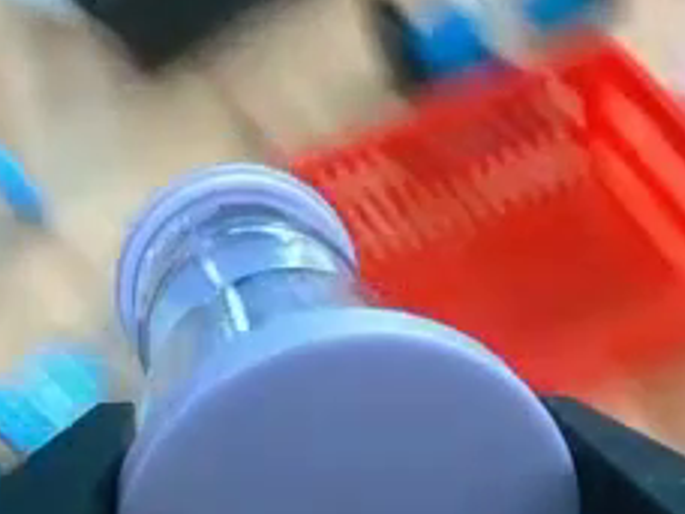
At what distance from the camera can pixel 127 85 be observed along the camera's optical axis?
19.30 inches

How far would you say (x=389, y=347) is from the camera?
3.32 inches

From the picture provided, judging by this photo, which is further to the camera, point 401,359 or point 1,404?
point 1,404

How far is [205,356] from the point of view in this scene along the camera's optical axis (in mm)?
90

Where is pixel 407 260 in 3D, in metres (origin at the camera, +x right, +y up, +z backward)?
(0.024, -0.001, -0.378)

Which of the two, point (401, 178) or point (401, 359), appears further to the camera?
point (401, 178)

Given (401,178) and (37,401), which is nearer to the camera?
(37,401)

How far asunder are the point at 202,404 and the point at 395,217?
11.71 inches

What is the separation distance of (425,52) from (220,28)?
112 mm

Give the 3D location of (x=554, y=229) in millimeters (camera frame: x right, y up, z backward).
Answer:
(78, 10, -375)

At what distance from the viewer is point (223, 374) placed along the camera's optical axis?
0.083 meters

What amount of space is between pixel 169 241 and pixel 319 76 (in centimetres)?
32.8

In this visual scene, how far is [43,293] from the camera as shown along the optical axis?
41.3 centimetres

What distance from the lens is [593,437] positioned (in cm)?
9.5

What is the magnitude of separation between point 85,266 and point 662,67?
25.8 cm

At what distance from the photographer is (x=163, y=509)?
0.083 meters

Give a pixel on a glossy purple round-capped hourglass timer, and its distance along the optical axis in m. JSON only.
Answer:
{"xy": [310, 476], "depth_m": 0.085}

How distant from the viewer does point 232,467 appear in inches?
3.29
